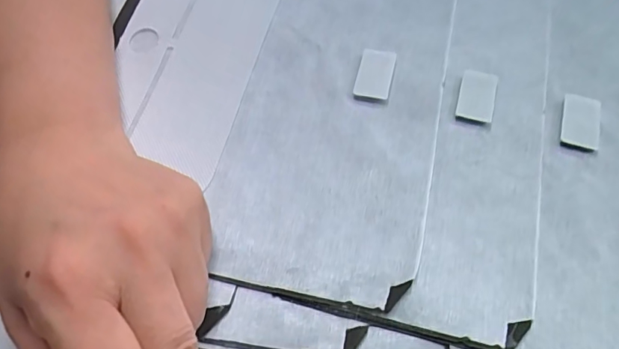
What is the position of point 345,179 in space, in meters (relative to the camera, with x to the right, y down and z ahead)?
(0.017, 0.002, 0.236)

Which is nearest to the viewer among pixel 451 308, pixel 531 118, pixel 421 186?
pixel 451 308

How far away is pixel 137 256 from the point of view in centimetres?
16.4

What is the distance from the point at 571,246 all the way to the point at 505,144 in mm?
58

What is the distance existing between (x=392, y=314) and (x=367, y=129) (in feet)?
0.31

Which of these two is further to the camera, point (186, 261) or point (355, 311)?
point (355, 311)

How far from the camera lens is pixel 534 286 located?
20.8cm

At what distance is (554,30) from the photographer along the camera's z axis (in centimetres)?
29.2

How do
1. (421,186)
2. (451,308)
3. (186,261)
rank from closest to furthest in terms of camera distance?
(186,261) < (451,308) < (421,186)

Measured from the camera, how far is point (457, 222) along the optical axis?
8.83 inches

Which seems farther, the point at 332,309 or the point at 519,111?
the point at 519,111

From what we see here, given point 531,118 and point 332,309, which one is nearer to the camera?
point 332,309

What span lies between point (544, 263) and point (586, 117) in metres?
0.09

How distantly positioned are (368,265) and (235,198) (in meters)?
0.07

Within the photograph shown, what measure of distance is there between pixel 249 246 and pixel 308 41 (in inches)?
5.25

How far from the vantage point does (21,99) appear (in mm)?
209

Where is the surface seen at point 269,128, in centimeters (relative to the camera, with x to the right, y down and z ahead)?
(-2.1, -2.4, 25.2)

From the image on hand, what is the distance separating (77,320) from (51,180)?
58 millimetres

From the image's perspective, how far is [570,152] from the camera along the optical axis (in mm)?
247

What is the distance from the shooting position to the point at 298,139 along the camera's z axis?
0.25 metres

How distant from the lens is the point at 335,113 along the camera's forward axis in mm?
256

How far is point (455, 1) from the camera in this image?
0.31m

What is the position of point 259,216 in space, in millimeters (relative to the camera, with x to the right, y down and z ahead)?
(-24, 20, 230)
